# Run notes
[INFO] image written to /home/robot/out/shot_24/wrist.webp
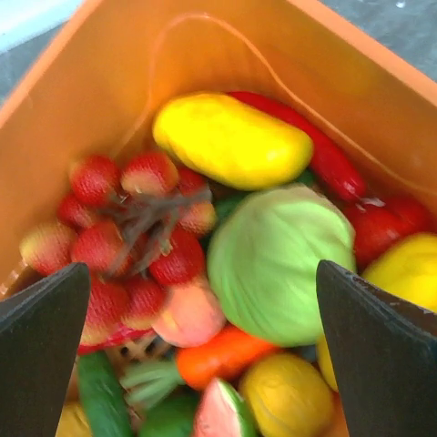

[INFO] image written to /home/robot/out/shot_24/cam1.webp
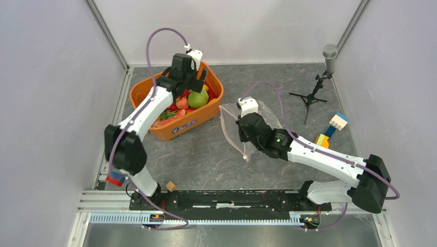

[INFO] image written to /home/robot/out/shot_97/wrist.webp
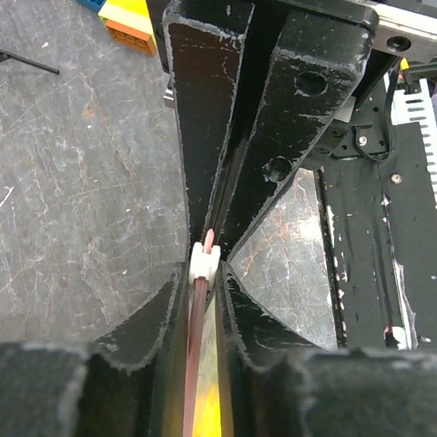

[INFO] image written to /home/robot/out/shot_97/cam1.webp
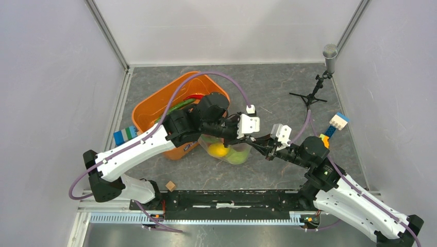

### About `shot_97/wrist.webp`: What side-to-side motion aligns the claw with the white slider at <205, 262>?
0.2 cm to the right

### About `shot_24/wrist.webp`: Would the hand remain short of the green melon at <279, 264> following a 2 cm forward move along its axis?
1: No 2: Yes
2: Yes

